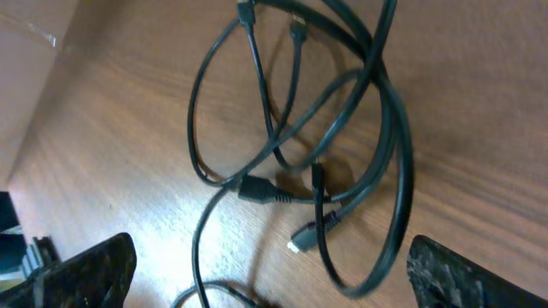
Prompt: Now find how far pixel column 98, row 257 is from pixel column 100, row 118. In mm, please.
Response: 478 mm

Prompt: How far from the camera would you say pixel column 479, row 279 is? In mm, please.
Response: 65 mm

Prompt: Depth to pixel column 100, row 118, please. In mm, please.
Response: 475 mm

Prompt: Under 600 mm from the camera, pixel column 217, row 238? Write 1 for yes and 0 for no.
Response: 1

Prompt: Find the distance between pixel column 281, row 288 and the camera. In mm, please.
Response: 216 mm

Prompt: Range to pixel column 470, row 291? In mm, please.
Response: 67 mm

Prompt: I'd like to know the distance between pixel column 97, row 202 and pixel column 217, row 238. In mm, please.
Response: 261 mm

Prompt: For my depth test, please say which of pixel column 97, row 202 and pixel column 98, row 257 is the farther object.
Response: pixel column 97, row 202

